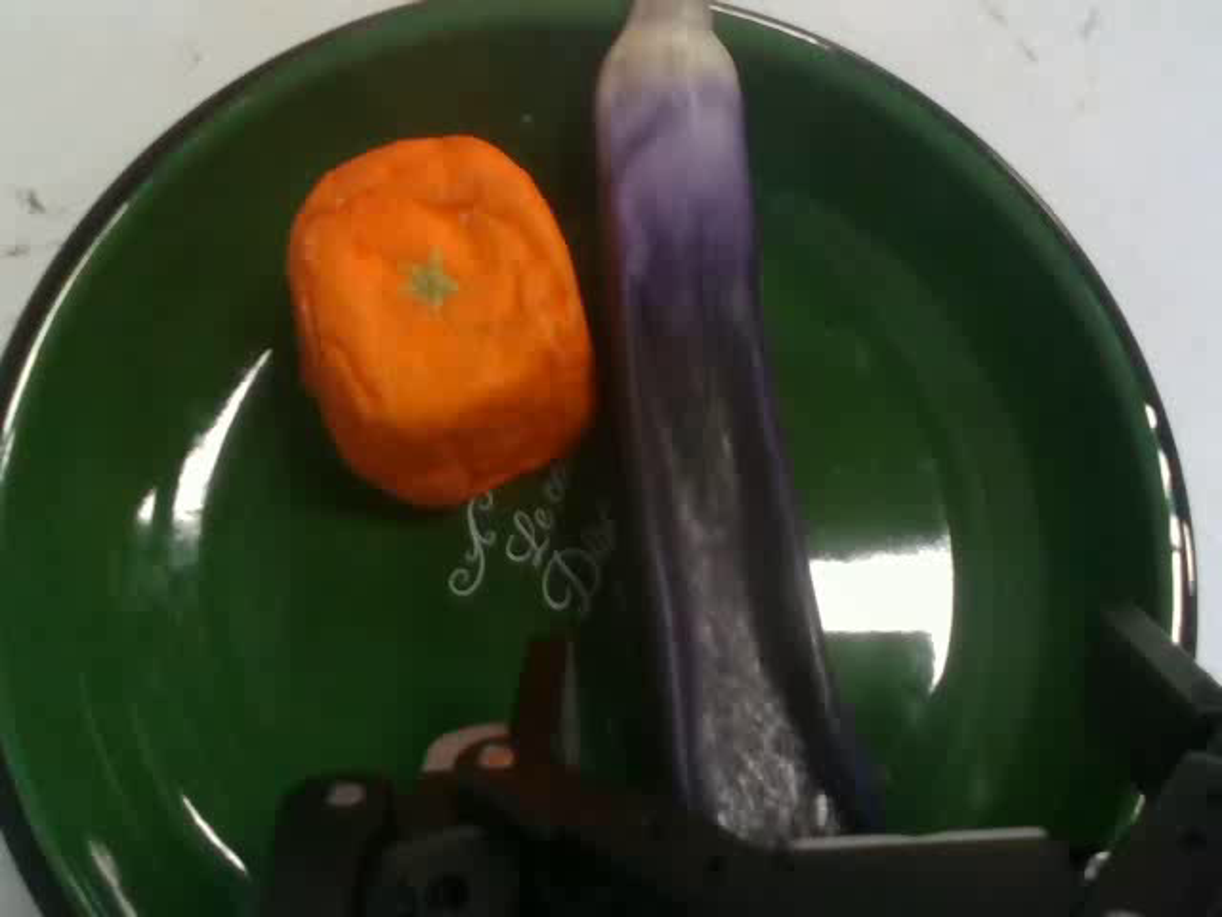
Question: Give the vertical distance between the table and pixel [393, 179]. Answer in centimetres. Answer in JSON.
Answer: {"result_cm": 4.9}

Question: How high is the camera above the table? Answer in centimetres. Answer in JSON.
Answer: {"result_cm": 23.9}

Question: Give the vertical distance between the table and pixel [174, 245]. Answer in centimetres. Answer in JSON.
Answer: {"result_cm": 2.3}

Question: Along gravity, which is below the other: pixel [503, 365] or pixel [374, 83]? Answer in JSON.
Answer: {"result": "pixel [374, 83]"}

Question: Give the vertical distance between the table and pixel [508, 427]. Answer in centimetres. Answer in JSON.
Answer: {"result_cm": 3.5}

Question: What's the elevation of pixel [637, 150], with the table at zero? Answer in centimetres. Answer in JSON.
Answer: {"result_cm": 4.1}

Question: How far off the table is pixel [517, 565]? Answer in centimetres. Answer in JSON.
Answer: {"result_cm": 0.0}

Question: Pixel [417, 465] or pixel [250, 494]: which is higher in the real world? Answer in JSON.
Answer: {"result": "pixel [417, 465]"}

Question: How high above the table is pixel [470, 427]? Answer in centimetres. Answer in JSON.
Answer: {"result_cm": 4.0}

